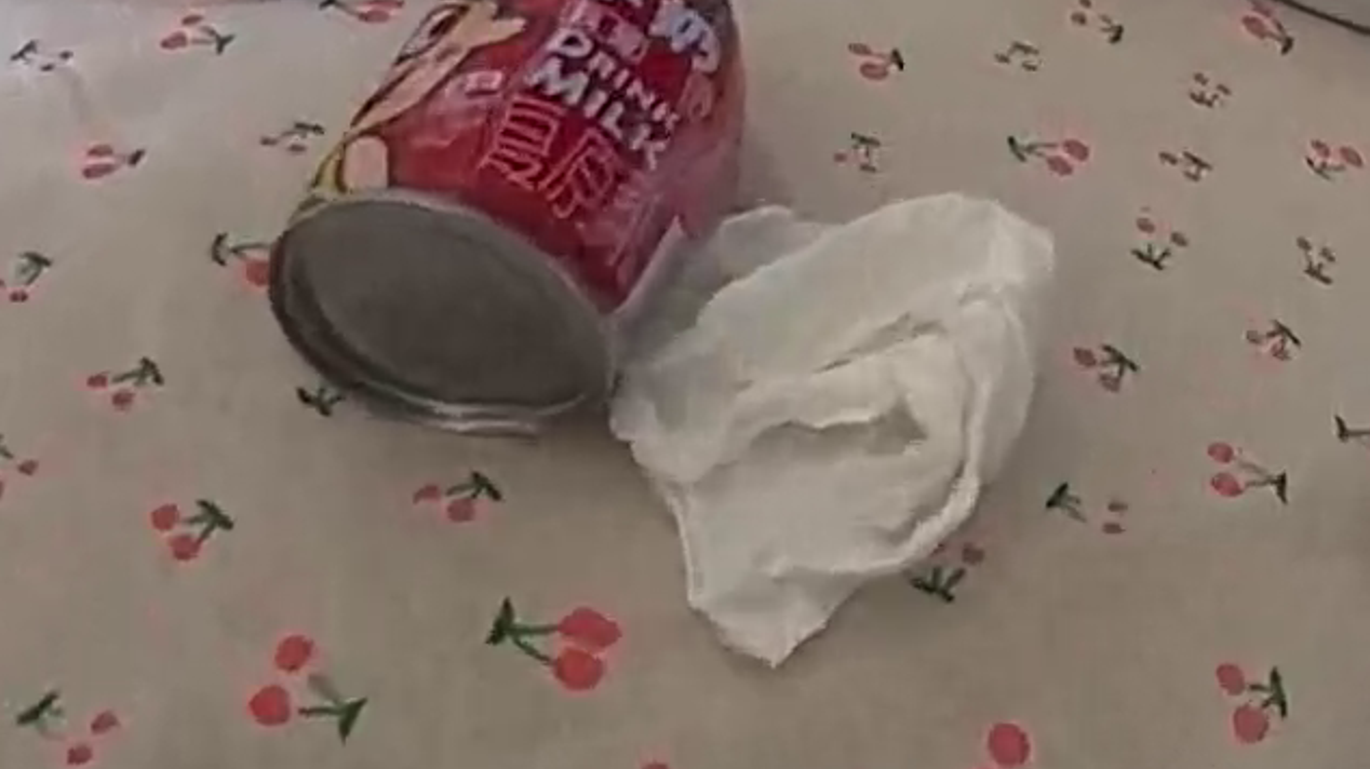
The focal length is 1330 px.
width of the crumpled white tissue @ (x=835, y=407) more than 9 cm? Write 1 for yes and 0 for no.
0
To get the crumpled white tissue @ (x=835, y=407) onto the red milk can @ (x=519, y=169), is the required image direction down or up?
Up.
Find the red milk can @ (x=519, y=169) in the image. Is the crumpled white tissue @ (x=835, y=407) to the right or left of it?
Right.
